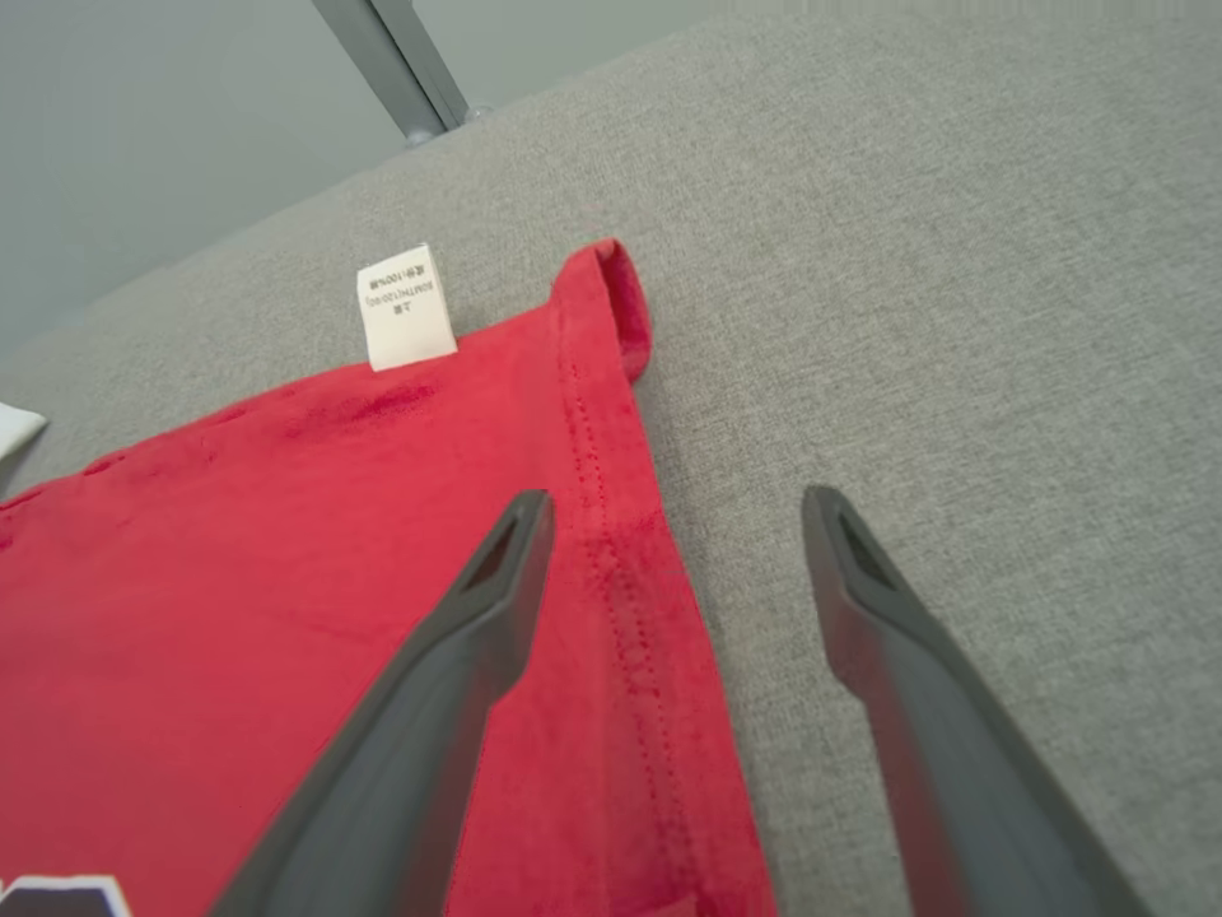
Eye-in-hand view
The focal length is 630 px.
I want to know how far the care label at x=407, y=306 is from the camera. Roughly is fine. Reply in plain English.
The z-distance from the camera to the care label at x=407, y=306 is 0.18 meters.
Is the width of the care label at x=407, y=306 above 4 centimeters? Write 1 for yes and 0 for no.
0
